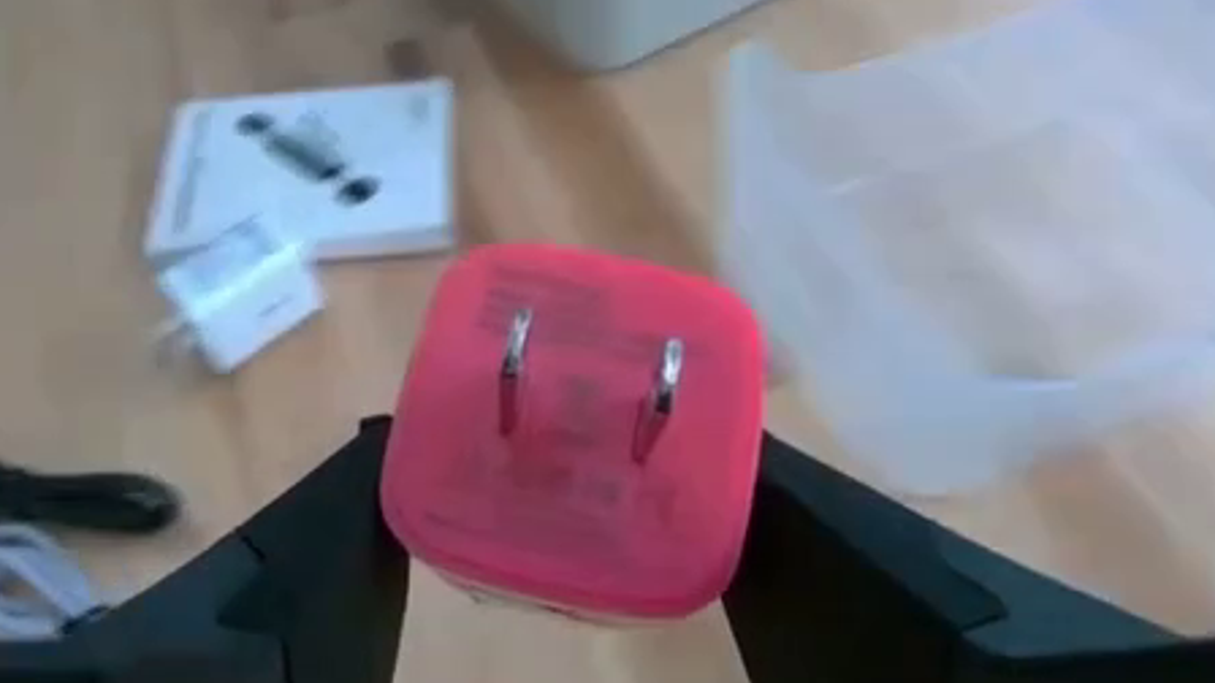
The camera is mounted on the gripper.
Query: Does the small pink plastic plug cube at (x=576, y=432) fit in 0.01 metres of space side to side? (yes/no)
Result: no
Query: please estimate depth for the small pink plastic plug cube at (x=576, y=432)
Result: In camera coordinates, the small pink plastic plug cube at (x=576, y=432) has a depth of 8.0 centimetres.
